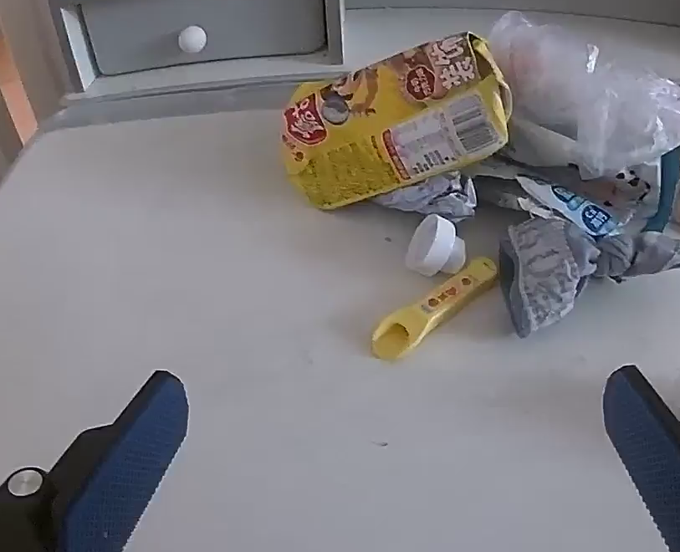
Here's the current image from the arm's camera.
camera range to the yellow snack bag at (x=397, y=122)	24.7 cm.
pixel (x=28, y=360) distance from lens	24.5 cm.
closer one (pixel (x=314, y=96), pixel (x=645, y=184))	Pixel (x=645, y=184).
pixel (x=177, y=317) → the yellow snack bag at (x=397, y=122) length	15.0 cm.
distant one of pixel (x=409, y=288), pixel (x=322, y=14)	Pixel (x=322, y=14).
pixel (x=177, y=317) camera distance	26.0 cm.
camera range to pixel (x=416, y=383)	22.7 cm.
Distance (pixel (x=416, y=383), pixel (x=409, y=288))	5.5 cm.
